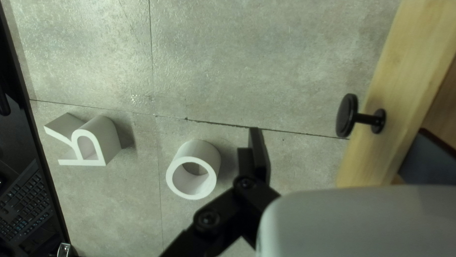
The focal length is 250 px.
* **true width of the hollow white cylinder (cm):** 6
* **true distance the keyboard seen at <26, 210> to the hollow white cylinder seen at <192, 186> (cm):** 62
* **camera range to the hollow white cylinder (cm):** 33
* **the keyboard camera depth (cm):** 68
